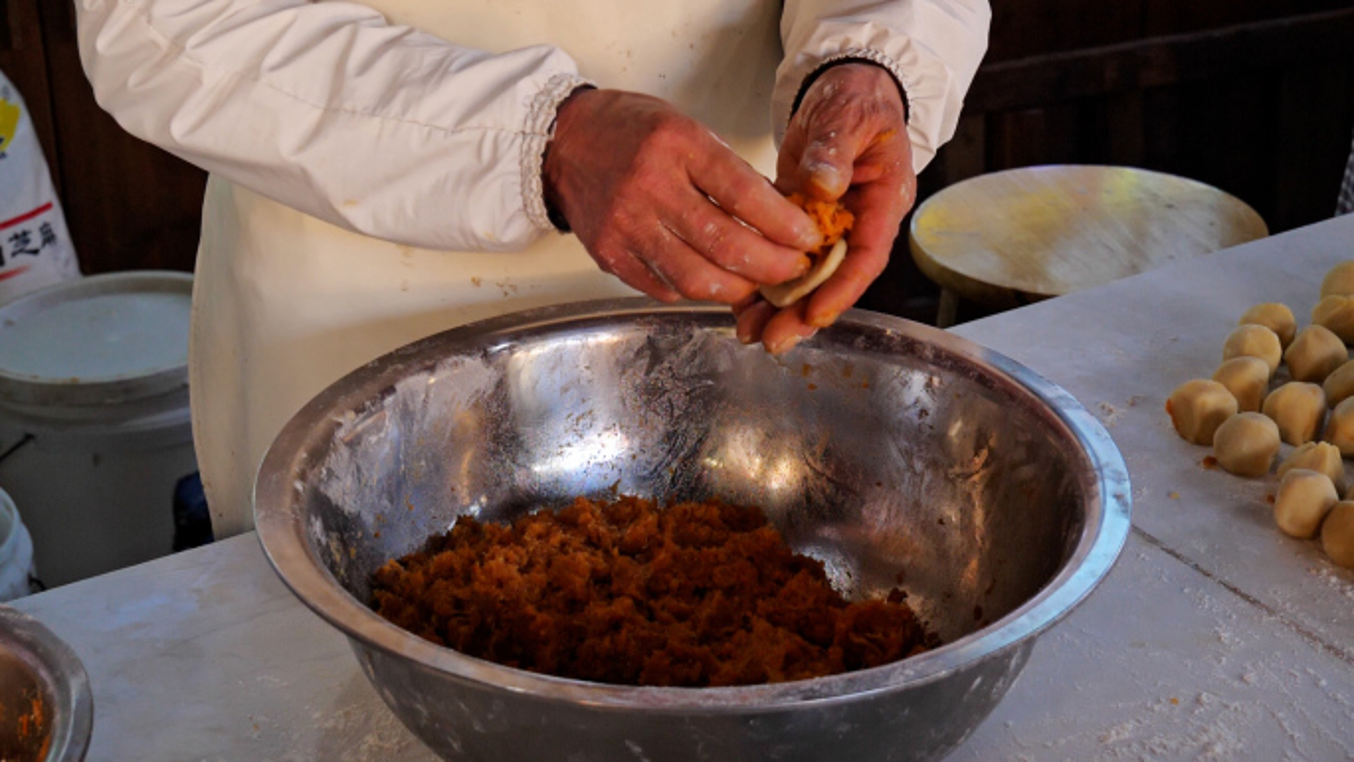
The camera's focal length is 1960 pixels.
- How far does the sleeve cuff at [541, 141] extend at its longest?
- approx. 8.9cm
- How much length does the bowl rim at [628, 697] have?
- approx. 43.9cm
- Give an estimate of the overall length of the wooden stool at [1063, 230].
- approx. 35.5cm
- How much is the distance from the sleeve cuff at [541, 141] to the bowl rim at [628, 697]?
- approx. 38.7cm
